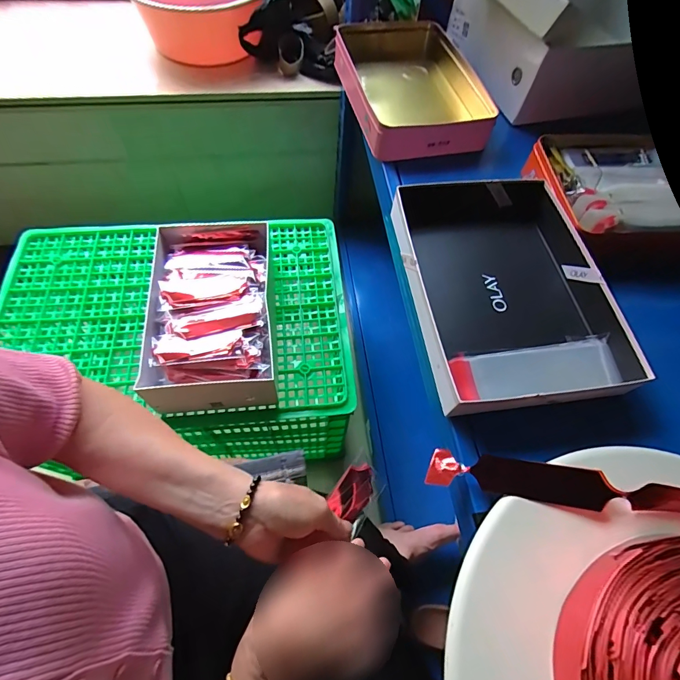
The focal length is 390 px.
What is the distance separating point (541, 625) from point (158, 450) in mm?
352

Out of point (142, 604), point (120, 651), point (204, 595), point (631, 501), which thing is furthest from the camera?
point (204, 595)

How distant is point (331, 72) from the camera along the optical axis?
3.043 feet

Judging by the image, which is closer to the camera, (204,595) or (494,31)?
(204,595)

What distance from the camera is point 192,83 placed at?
1.019m

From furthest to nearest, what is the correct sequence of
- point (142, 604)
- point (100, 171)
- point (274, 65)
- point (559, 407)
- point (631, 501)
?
point (100, 171), point (274, 65), point (559, 407), point (631, 501), point (142, 604)

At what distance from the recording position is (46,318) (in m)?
0.738

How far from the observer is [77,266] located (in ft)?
2.606

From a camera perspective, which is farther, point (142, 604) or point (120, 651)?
point (142, 604)

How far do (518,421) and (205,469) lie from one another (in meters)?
0.347

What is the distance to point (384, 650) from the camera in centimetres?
30.5

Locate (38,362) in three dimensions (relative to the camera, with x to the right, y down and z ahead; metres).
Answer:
(-0.242, 0.018, 0.311)

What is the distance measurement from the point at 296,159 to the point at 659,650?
4.051ft

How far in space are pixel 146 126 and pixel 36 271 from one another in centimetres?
48.1

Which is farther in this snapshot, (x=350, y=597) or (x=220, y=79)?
(x=220, y=79)

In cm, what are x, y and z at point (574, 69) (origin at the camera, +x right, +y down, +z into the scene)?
(37.6, -43.3, 62.0)

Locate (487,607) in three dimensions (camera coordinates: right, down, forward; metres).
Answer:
(0.125, 0.228, 0.329)

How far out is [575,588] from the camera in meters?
0.342

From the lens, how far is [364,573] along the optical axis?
1.060 ft

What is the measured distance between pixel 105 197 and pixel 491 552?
1.370 m

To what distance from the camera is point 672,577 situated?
309 mm

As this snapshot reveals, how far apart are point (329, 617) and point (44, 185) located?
1384mm

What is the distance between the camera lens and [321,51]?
0.956 m
